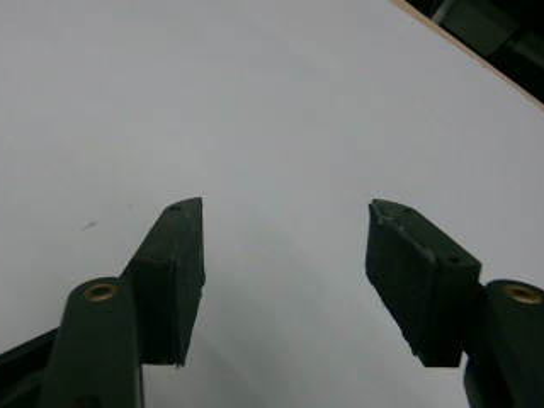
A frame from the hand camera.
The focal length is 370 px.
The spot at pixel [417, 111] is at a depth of 29.1 cm.
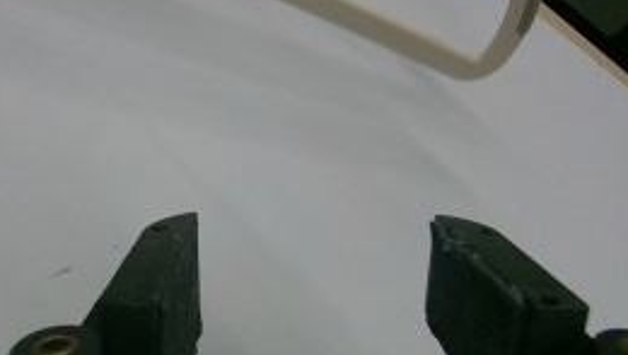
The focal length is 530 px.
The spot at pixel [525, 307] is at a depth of 7.2 cm.
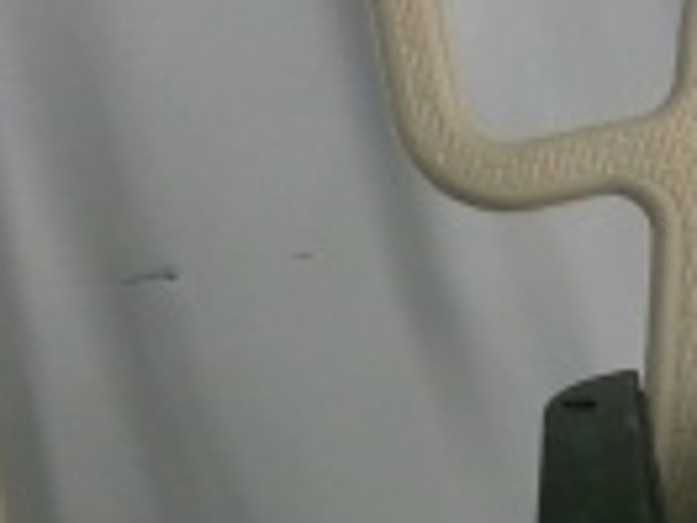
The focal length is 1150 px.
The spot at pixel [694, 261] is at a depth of 8.8 cm.
